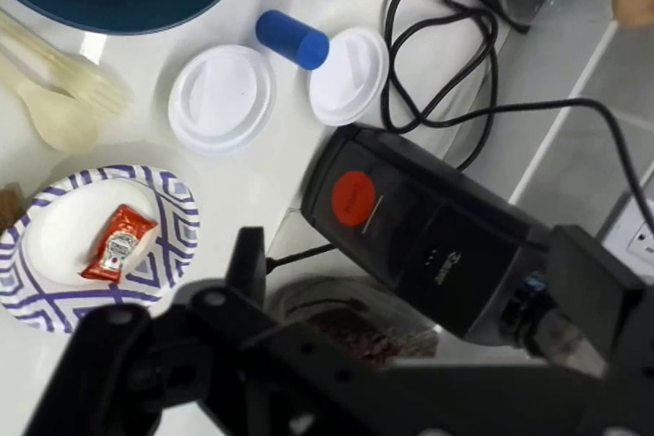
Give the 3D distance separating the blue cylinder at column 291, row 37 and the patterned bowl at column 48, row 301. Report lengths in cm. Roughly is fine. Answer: about 27 centimetres
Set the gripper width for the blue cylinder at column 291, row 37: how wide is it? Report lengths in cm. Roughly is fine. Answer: about 3 centimetres
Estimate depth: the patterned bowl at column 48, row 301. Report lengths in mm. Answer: about 408 millimetres
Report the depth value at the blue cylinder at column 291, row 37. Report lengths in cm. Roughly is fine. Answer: about 39 centimetres
